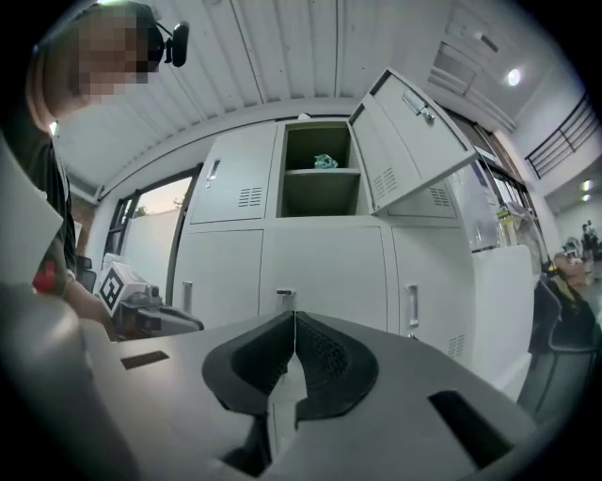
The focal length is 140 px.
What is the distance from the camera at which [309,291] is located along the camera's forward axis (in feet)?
0.976

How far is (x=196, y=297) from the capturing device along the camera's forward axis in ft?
1.051

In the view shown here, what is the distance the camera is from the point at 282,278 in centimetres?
31.2

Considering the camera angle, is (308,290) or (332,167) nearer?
(308,290)

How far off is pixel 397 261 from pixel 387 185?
18.5 centimetres

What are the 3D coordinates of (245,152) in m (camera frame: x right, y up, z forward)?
(-0.201, 0.322, 0.446)

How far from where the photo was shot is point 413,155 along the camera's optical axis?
0.226 metres

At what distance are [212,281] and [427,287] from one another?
539 millimetres

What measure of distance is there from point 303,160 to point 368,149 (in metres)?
0.352

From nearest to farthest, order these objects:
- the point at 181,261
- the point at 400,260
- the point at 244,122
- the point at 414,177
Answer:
the point at 414,177, the point at 400,260, the point at 181,261, the point at 244,122

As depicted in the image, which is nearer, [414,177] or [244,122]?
[414,177]

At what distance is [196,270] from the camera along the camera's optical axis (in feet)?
1.124

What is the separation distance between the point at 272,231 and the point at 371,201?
0.268 metres

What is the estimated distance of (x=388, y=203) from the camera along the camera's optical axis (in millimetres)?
288

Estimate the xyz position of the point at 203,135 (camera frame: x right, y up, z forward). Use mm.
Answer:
(-1060, 1161, 1161)

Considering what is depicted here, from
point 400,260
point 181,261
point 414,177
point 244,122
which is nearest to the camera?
point 414,177

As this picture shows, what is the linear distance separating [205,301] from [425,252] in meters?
0.577

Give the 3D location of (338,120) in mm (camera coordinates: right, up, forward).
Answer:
(147, 473, 447)

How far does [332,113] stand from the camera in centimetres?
104.5

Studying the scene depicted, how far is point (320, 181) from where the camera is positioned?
0.487 metres

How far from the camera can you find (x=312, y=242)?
12.89 inches

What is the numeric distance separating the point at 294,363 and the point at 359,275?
0.783ft

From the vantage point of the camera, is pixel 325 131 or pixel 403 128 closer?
pixel 403 128
